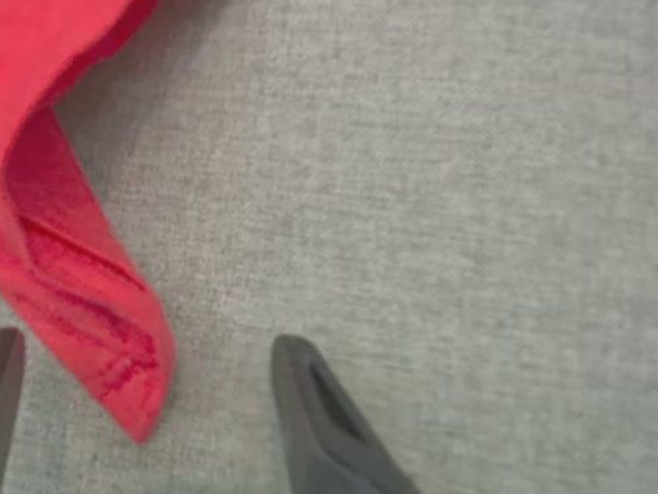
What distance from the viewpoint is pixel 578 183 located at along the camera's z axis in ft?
0.42

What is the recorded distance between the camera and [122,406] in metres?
0.11

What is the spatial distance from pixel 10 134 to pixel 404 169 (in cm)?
7.2

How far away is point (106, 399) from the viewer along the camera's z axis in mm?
107

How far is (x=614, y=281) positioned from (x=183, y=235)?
7.6 centimetres

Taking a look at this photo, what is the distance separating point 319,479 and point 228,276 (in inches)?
1.90

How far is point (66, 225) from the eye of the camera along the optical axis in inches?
4.37

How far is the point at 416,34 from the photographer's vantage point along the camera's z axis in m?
0.14

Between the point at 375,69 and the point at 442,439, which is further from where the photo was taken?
the point at 375,69

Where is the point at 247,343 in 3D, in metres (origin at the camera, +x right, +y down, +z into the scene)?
(-0.015, 0.018, 0.117)

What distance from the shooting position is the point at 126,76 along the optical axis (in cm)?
13.2

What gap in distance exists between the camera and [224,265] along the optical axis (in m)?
0.12

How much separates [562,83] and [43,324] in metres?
0.11

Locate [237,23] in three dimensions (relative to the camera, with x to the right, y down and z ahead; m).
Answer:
(-0.019, -0.047, 0.137)

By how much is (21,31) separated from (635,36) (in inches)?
4.49

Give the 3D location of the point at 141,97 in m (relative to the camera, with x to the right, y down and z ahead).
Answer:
(-0.039, -0.032, 0.131)

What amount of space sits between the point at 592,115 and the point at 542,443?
0.06 m

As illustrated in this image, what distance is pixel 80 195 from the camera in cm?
11.6

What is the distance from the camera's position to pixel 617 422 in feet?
0.38
